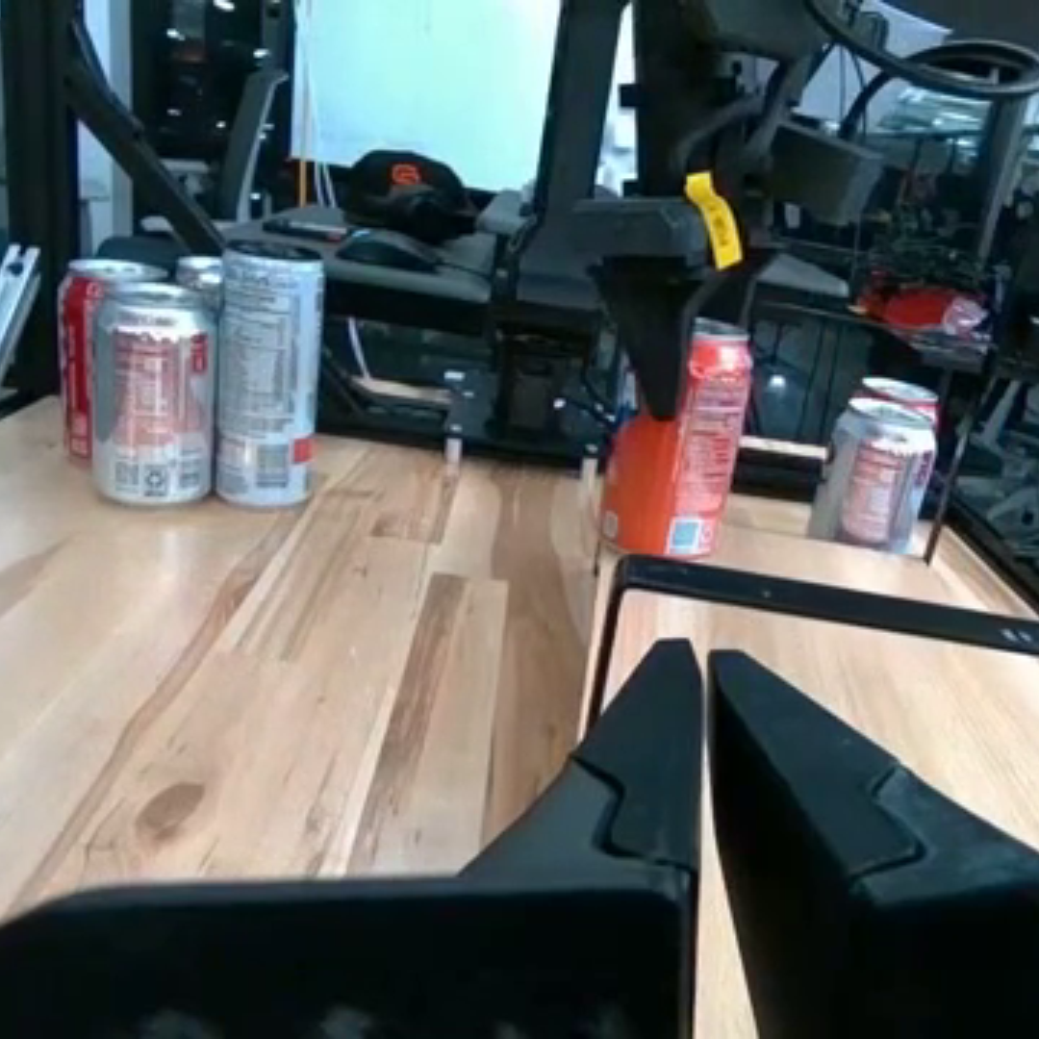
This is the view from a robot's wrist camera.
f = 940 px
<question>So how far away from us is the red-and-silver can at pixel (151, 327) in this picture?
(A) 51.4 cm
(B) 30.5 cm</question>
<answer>A</answer>
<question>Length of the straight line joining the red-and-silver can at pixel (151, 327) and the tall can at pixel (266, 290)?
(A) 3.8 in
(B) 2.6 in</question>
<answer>B</answer>
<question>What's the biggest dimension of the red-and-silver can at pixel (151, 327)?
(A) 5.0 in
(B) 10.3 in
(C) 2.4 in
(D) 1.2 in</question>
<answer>A</answer>
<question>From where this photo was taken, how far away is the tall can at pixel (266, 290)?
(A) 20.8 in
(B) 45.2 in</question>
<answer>A</answer>
